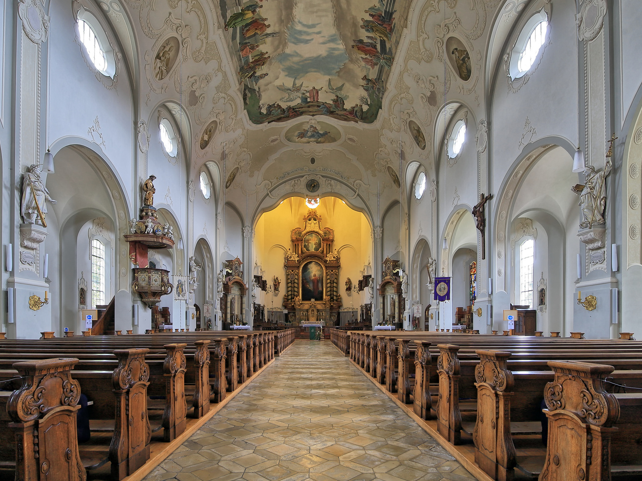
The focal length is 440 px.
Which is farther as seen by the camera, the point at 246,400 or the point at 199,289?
the point at 199,289

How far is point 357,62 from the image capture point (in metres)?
15.3

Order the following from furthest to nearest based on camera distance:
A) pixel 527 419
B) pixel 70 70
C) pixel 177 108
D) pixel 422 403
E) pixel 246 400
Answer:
pixel 177 108 → pixel 70 70 → pixel 246 400 → pixel 422 403 → pixel 527 419

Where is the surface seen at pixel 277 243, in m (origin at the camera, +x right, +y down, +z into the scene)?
(-3.12, 0.22, 31.33)

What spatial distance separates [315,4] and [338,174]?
10.5 meters

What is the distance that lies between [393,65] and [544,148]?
6595mm

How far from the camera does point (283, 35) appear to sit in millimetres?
14021

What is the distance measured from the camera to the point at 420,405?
180 inches

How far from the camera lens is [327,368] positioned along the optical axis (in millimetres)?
9567

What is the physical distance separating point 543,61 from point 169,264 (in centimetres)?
1581

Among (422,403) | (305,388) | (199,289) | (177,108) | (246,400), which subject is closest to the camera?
(422,403)

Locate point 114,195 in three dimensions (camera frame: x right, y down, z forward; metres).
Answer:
(-5.32, -1.17, 11.16)

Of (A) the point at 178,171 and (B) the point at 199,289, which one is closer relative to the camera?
(A) the point at 178,171

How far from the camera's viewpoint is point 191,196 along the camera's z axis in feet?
54.0

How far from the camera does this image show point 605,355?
361 centimetres

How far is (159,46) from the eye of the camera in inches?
452

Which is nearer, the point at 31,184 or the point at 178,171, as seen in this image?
the point at 31,184

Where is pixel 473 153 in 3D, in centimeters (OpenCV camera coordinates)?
(443, -254, 1281)

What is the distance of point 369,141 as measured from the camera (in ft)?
65.9

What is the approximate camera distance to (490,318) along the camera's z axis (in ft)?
36.2

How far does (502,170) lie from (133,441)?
10.3m

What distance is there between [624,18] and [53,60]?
974cm

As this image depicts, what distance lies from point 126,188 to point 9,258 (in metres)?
5.04
